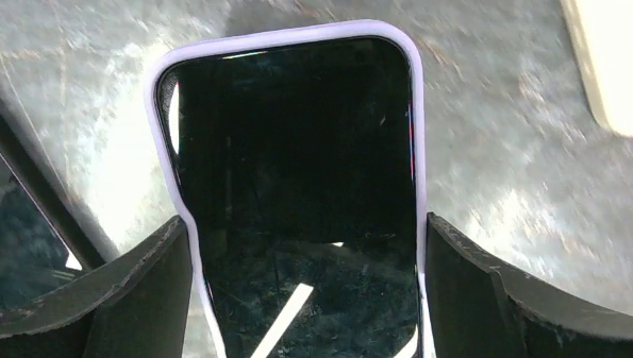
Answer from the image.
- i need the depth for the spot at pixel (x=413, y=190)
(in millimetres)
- 146 millimetres
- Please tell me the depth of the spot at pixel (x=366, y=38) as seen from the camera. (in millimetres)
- 129 millimetres
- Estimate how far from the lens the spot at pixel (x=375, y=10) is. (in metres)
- 0.178 metres
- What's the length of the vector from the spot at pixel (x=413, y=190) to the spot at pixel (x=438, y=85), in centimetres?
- 6.5 centimetres
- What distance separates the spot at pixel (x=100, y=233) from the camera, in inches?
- 7.7 inches
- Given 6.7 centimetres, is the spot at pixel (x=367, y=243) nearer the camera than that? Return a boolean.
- false
